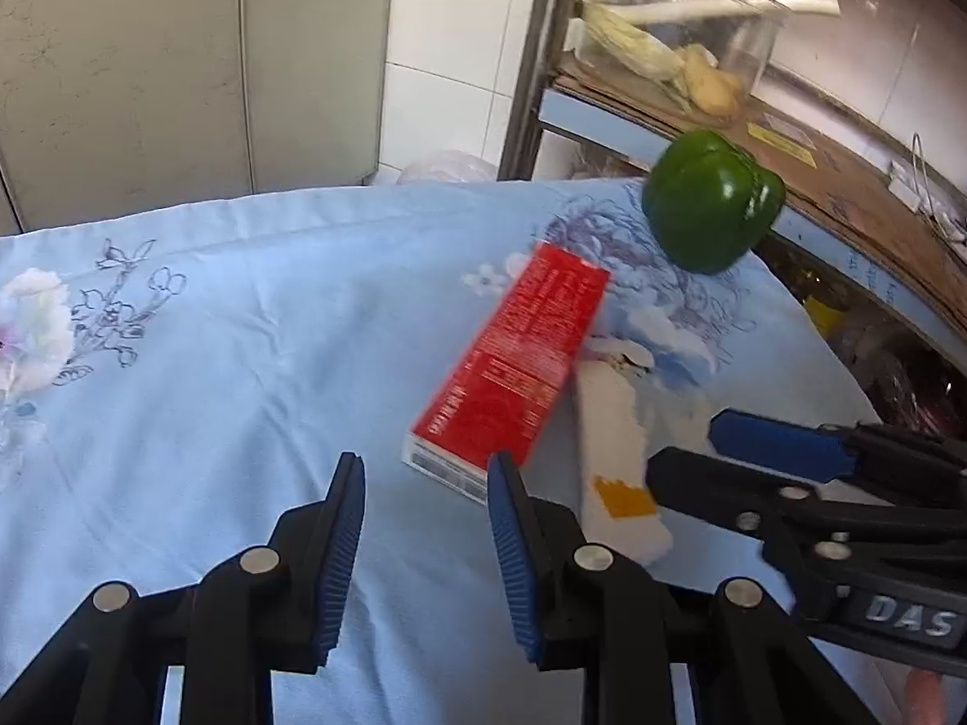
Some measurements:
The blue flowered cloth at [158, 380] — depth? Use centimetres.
19.3 centimetres

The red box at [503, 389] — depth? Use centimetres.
18.6 centimetres

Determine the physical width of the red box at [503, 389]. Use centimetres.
3.9 centimetres

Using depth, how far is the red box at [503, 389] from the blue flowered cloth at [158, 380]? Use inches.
5.7 inches

